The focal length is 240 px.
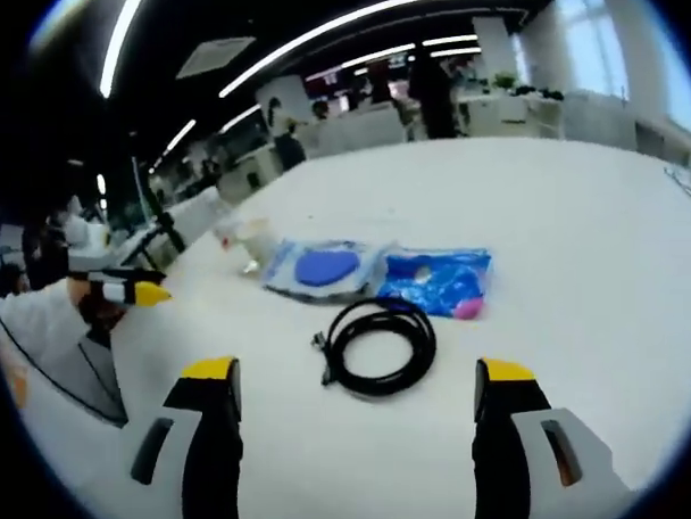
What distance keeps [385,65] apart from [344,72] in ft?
2.462

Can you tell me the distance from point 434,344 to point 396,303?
6.6 centimetres

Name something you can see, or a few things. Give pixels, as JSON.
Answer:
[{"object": "white sleeve", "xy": [44, 329]}]

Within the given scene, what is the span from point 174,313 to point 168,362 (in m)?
0.151

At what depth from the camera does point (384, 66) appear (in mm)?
2457

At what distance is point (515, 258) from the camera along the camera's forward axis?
26.2cm

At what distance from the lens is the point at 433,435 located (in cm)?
15.0

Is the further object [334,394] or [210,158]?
[210,158]

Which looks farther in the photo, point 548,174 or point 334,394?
point 548,174

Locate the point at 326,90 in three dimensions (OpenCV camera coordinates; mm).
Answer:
(-307, -2608, 3065)

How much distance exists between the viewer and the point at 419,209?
0.433 metres

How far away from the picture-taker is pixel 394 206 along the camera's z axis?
1.558ft

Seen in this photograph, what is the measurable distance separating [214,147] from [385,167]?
4976 millimetres

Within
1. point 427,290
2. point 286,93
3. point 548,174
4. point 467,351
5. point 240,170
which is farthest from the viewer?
point 240,170

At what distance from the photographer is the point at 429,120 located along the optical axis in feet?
7.310

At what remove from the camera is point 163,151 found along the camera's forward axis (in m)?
3.518

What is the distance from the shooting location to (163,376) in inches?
11.22

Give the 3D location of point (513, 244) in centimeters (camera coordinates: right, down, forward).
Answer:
(23.7, -2.1, 28.2)
